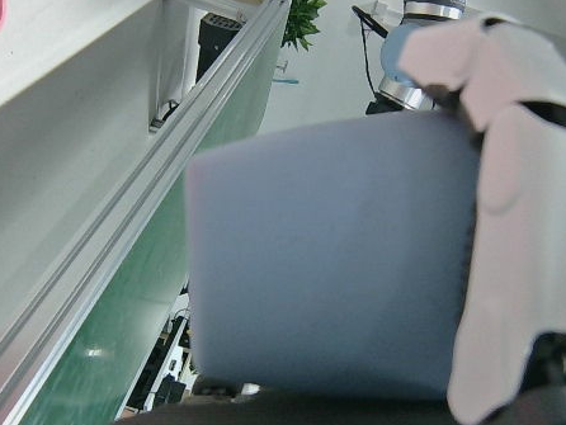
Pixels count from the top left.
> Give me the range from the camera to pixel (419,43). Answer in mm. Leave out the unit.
116
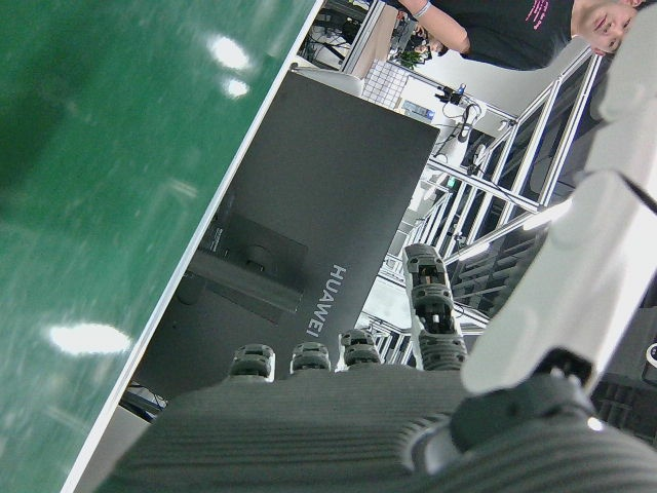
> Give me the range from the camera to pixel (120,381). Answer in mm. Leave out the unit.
272
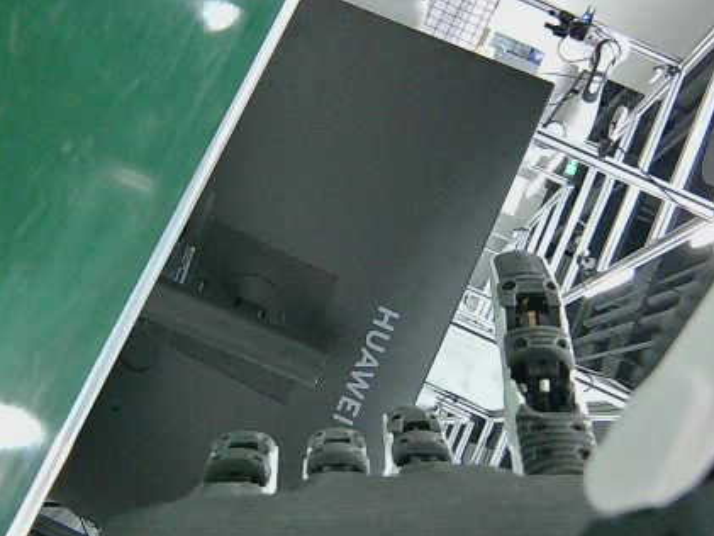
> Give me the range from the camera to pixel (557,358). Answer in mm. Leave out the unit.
198
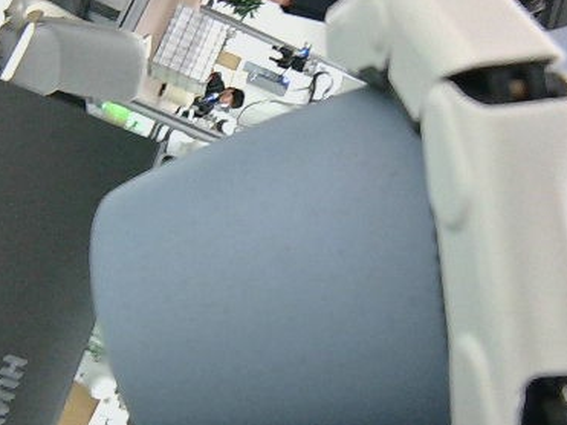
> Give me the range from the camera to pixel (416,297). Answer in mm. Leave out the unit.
103
